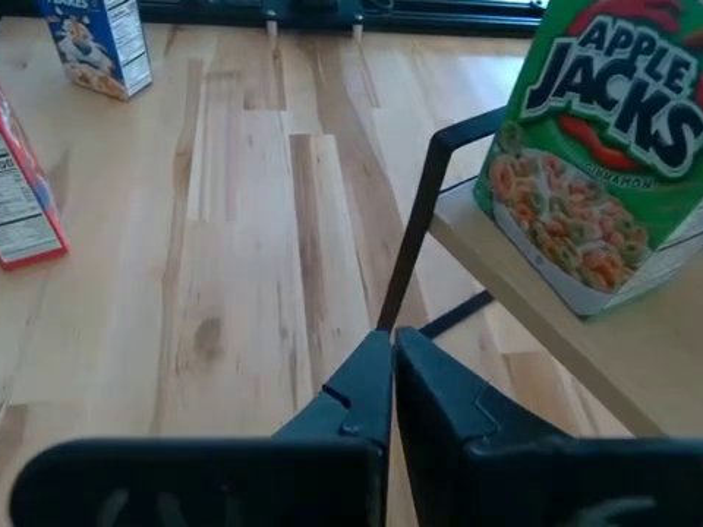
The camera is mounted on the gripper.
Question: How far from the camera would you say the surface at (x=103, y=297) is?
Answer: 0.321 m.

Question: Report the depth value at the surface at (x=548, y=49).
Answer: 0.149 m.

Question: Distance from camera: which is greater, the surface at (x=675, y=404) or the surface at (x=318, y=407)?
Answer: The surface at (x=675, y=404).

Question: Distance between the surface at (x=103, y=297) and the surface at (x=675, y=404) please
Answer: 0.322 m.

